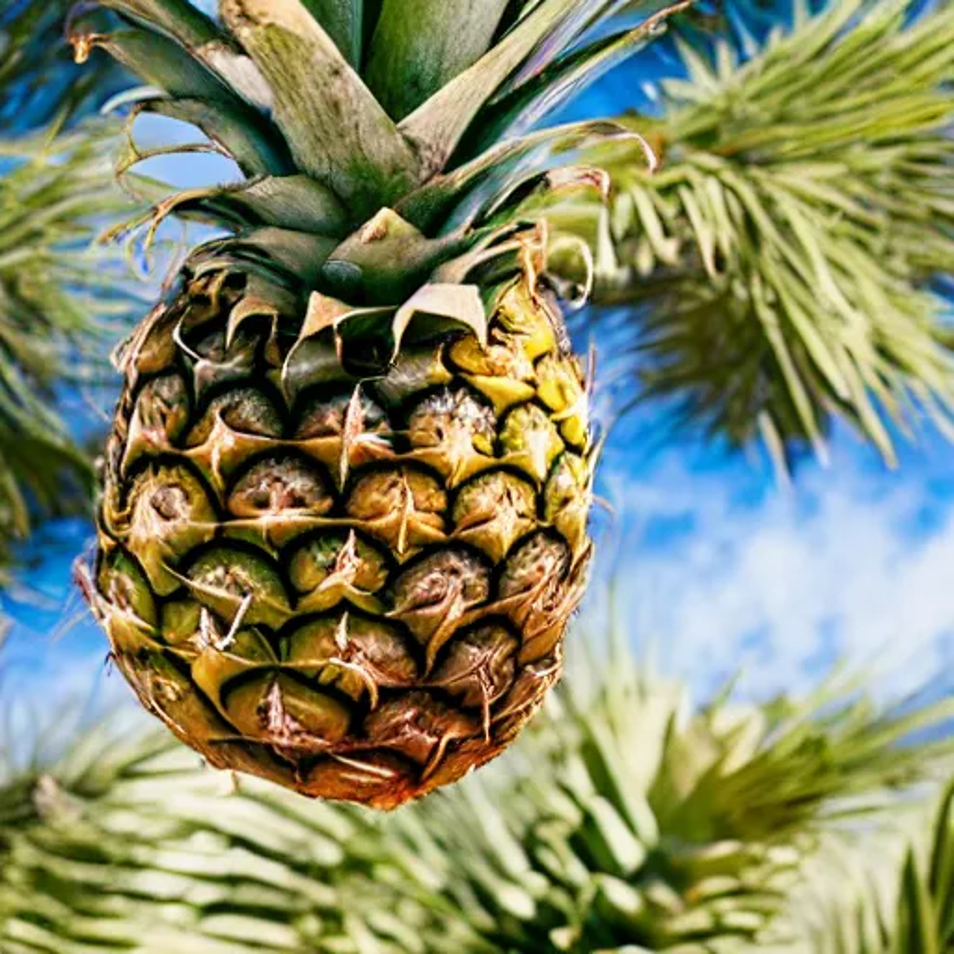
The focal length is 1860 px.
Seen from the camera, the hexagonal scale on pineapple at (351, 654) lies at a depth of 47.3 centimetres.
The pineapple eye at (280, 489) is at a depth of 47.0 centimetres.
distance from the pineapple eye at (280, 489) to the hexagonal scale on pineapple at (351, 654) is roughly 4.6 centimetres
The straight-line distance between the point at (256, 300) and the pineapple leaf at (500, 172) is 7.6 centimetres.
The estimated depth of the pineapple leaf at (500, 172) from the camera is 49.7 centimetres.
A straight line from the point at (321, 446) to the point at (211, 364) would be 3.6 centimetres long.
